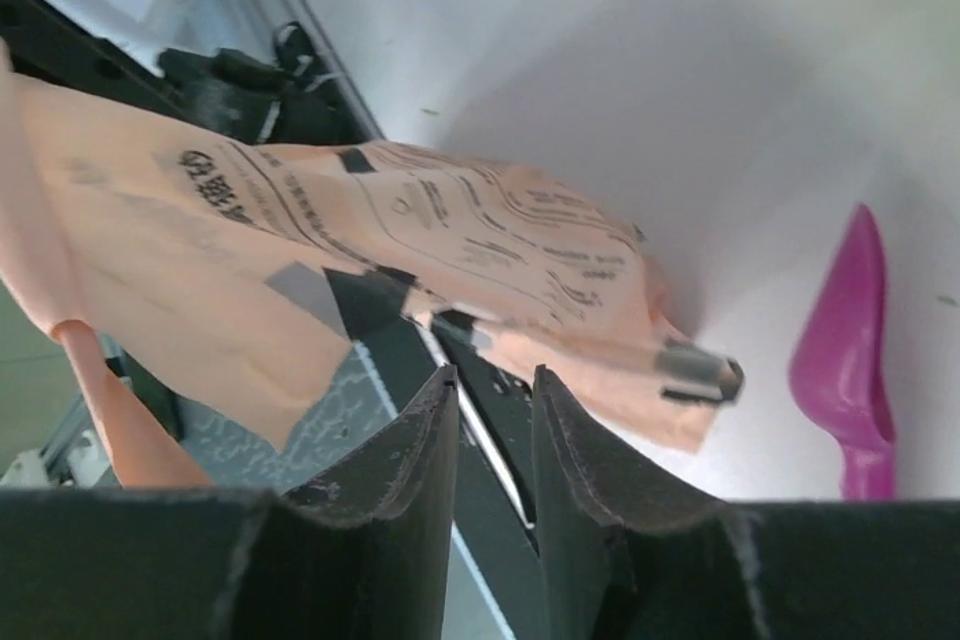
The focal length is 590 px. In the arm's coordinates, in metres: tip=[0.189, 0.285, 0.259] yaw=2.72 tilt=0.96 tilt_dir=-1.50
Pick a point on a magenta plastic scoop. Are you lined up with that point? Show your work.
Magenta plastic scoop: pixel (834, 368)
Going straight down, the gripper lands at: (604, 345)
Gap right in the image: about 0.061 m
Gap up in the image: about -0.024 m
Image right, in the arm's axes = (cos(yaw), sin(yaw)) = (cos(2.72), sin(2.72)) = (-0.912, 0.409)
Image up, in the arm's axes = (-sin(yaw), cos(yaw)) = (-0.409, -0.912)
Move = gap right * image right + gap up * image up = 0.061 * (-0.912, 0.409) + (-0.024) * (-0.409, -0.912) = (-0.046, 0.047) m
New position = tip + move = (0.189, 0.285) + (-0.046, 0.047) = (0.143, 0.332) m
Distance to move = sqrt((-0.046)^2 + 0.047^2) = 0.066 m
Lined up (within 0.02 m)? 0.066 >= 0.02, so no
